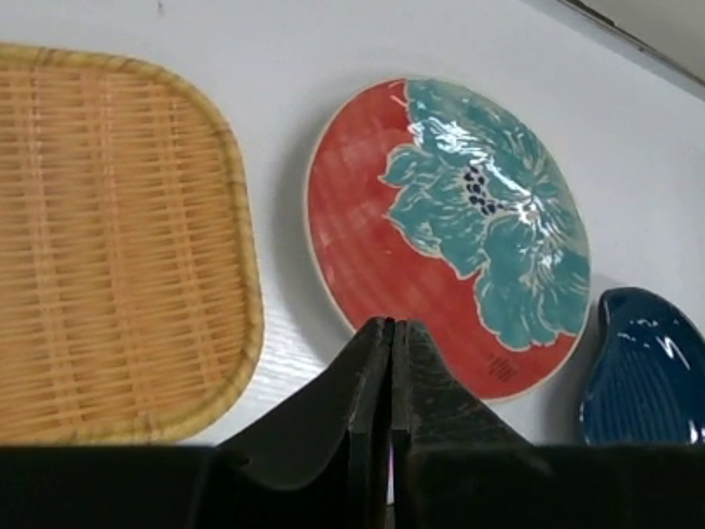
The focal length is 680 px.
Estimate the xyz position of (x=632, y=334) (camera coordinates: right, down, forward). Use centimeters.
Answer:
(19.9, 5.0, 46.7)

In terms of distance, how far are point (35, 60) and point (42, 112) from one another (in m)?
0.03

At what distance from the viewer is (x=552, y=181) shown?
47.4 centimetres

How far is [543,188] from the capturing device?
0.47 meters

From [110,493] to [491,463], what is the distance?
0.061ft

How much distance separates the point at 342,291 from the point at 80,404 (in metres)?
0.14

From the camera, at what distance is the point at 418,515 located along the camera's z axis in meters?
0.03

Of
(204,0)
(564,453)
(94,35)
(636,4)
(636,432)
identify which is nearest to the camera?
(564,453)

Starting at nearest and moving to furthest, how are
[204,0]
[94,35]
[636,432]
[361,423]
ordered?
[361,423] < [94,35] < [204,0] < [636,432]

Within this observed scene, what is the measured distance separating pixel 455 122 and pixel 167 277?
219 millimetres

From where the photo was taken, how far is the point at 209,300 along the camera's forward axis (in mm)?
350

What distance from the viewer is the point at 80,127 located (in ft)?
1.15

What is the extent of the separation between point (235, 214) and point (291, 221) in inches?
1.84

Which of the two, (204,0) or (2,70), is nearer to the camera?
(2,70)

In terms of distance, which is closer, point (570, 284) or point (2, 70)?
point (2, 70)

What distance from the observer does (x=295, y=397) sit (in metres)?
0.10

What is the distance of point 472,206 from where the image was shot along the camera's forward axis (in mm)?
452

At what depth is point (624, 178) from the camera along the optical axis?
0.55 metres

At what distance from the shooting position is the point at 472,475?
0.03m

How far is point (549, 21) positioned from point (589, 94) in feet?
0.24

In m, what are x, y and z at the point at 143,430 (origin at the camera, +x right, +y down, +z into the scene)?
(-0.092, 0.074, 0.313)

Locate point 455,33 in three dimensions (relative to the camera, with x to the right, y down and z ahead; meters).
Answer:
(0.078, -0.176, 0.511)

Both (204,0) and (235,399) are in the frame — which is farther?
(204,0)
